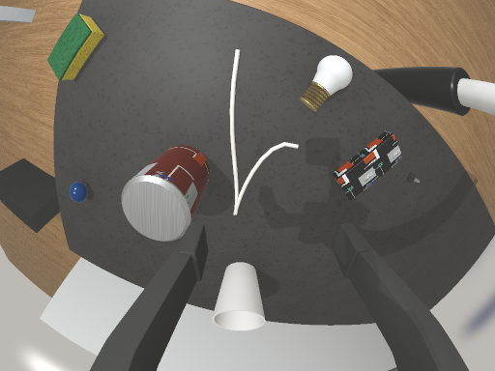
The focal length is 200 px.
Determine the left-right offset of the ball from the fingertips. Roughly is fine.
303 mm left
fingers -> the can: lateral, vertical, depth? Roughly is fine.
85 mm left, 6 mm up and 47 mm forward
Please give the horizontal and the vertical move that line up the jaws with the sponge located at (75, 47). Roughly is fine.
250 mm left and 184 mm up
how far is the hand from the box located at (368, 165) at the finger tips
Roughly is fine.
roughly 202 mm
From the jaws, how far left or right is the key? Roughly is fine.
267 mm right
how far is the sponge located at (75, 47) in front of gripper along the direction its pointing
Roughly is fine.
roughly 120 mm
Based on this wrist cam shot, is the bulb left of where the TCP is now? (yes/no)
no
